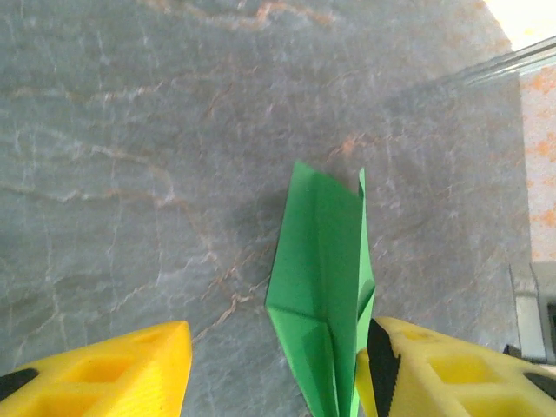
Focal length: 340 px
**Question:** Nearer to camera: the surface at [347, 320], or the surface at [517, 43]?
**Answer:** the surface at [347, 320]

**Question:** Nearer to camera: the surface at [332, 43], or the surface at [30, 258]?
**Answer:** the surface at [30, 258]

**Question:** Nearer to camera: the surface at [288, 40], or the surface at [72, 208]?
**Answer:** the surface at [72, 208]

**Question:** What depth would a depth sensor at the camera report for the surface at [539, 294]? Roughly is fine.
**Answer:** ~6 in

